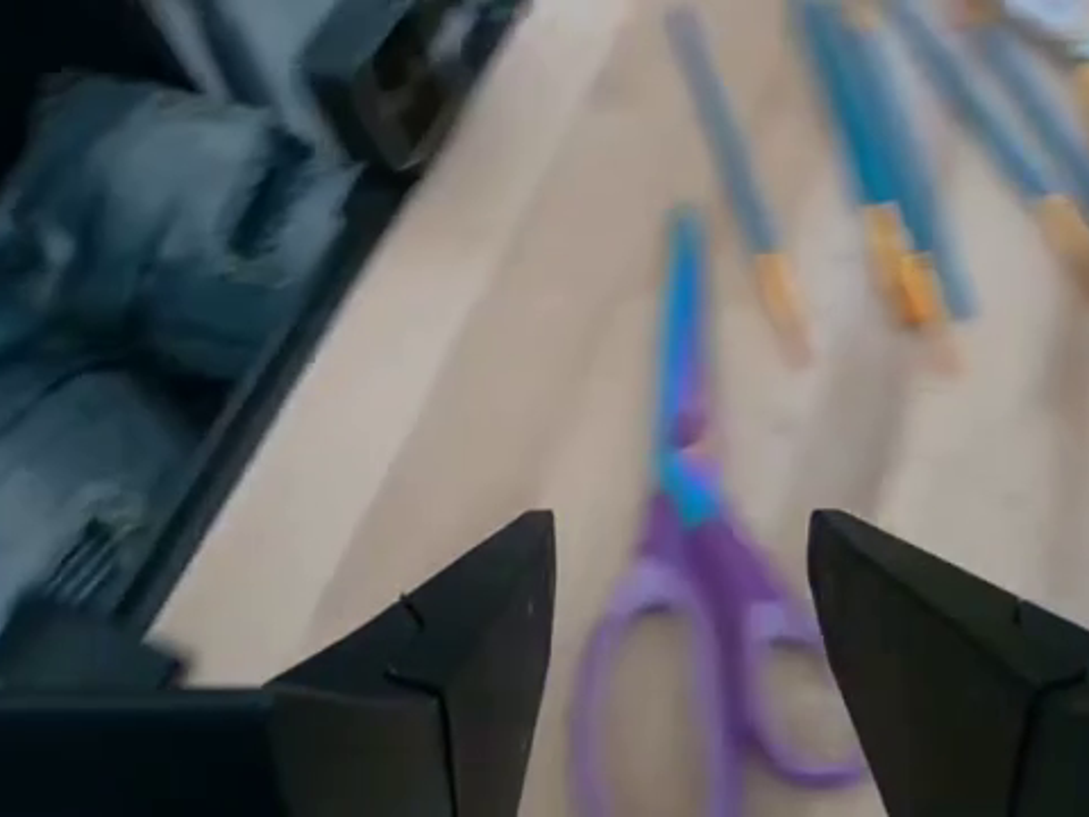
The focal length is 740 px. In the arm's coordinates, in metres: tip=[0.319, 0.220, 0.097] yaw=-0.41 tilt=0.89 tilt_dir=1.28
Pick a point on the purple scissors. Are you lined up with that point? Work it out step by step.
Purple scissors: pixel (708, 613)
Going straight down, the gripper lands at: (703, 660)
Error right in the image ≈ 0.003 m
Error up in the image ≈ 0.011 m
Image right, in the arm's axes = (cos(yaw), sin(yaw)) = (cos(-0.41), sin(-0.41)) = (0.917, -0.399)
Image up, in the arm's axes = (-sin(yaw), cos(yaw)) = (0.399, 0.917)
Move = error right * image right + error up * image up = 0.003 * (0.917, -0.399) + 0.011 * (0.399, 0.917) = (0.007, 0.009) m
Target = tip + move = (0.319, 0.220) + (0.007, 0.009) = (0.326, 0.229) m
Distance to move = sqrt(0.007^2 + 0.009^2) = 0.011 m
Lined up (within 0.02 m)? 0.011 < 0.02, so yes
